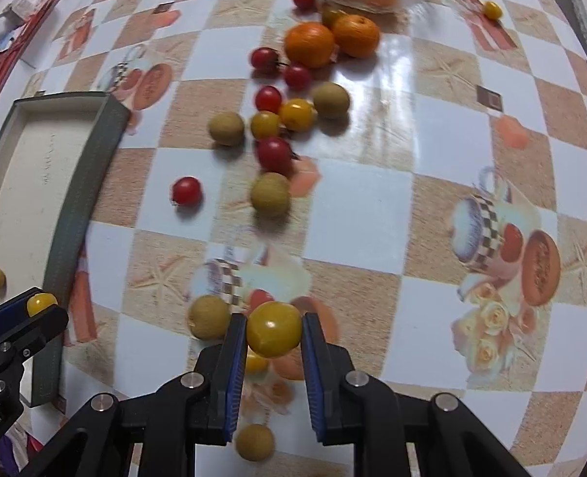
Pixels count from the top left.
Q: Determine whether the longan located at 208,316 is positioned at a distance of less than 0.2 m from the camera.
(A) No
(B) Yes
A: B
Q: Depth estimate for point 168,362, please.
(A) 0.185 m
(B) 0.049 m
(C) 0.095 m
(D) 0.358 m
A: A
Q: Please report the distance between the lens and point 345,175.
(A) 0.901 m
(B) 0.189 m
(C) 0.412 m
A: B
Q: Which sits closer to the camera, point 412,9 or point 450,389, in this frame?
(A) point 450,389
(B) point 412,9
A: A
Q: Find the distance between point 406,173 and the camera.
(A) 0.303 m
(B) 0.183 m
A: B
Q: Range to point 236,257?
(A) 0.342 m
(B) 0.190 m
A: B
